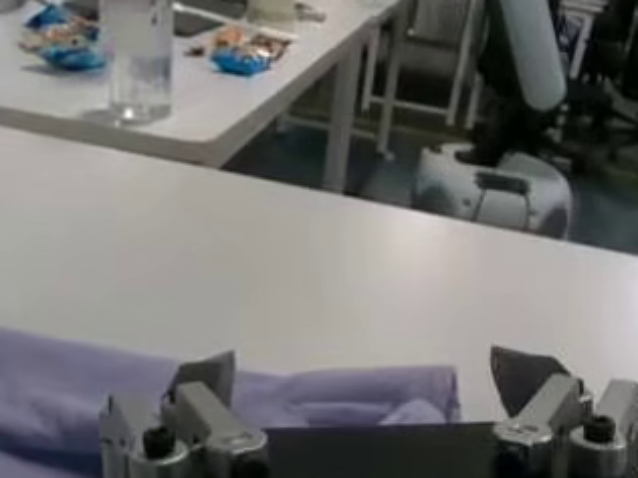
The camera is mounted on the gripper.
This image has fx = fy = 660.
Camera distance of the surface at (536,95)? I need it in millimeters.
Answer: ~2013 mm
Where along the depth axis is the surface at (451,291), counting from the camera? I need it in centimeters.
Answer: ~50.3 cm
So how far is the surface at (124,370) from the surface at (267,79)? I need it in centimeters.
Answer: ~69.5 cm
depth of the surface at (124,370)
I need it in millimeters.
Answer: ~373 mm
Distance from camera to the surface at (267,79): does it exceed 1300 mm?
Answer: nope
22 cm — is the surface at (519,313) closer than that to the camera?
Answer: nope
